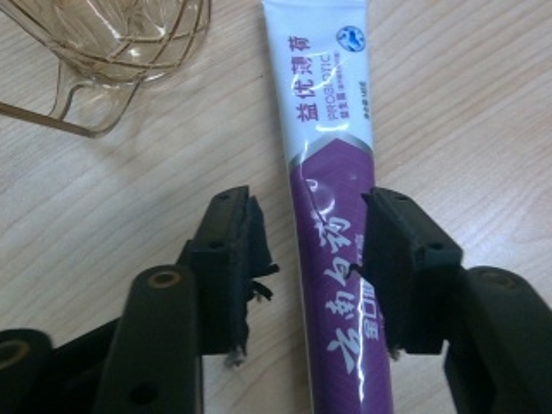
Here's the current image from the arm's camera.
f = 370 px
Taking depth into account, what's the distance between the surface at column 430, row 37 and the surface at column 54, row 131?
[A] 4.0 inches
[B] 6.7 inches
[B] 6.7 inches
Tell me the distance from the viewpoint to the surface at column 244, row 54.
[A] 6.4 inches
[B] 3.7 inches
[A] 6.4 inches
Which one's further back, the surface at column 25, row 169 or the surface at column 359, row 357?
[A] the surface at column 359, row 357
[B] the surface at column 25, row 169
[B] the surface at column 25, row 169
